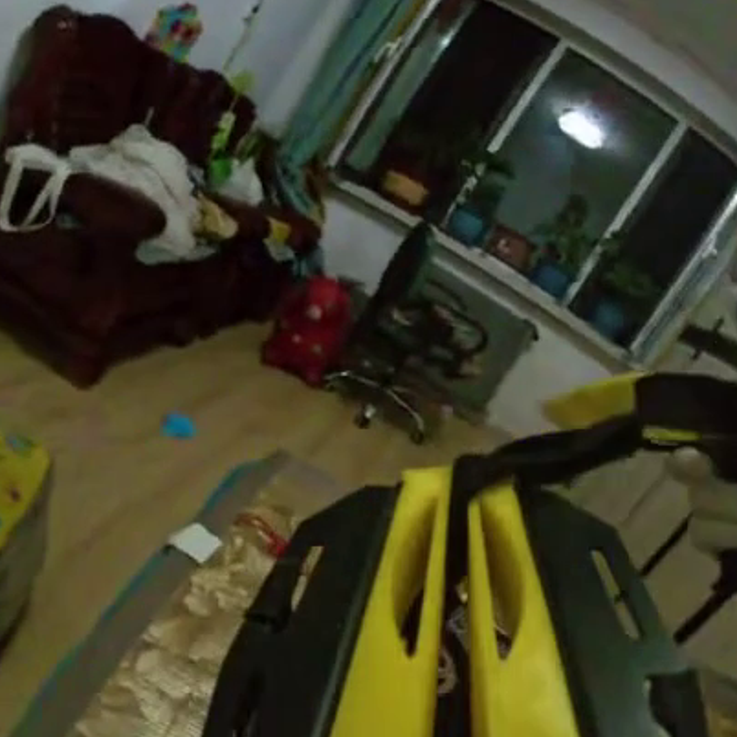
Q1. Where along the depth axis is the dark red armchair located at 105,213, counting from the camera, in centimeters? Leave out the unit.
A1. 157.7

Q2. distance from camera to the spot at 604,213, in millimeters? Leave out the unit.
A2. 3247

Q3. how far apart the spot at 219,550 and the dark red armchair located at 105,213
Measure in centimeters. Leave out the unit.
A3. 136.0

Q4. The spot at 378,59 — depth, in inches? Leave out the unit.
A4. 125.2

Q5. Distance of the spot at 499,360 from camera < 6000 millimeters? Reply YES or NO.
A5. YES

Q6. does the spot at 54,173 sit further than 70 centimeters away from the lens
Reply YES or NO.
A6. YES

